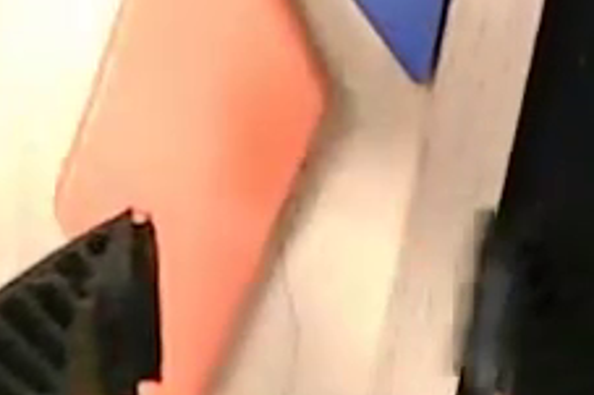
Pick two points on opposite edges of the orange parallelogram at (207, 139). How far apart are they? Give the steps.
True span ≈ 2.9 cm
Opposite edges: (91, 99), (301, 172)
Span in pixels = √((301 - 91)² + (172 - 99)²) = 222 px
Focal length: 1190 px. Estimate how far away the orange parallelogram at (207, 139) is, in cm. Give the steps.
Depth = focal length × true span / span in pixels = 1190 × 2.9 / 222 = 15.5 cm
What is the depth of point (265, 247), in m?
0.159
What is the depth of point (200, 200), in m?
0.155
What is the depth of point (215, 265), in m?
0.159
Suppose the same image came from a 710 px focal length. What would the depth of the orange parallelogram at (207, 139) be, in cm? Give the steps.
Depth = focal length × true span / span in pixels = 710 × 2.9 / 222 = 9.3 cm
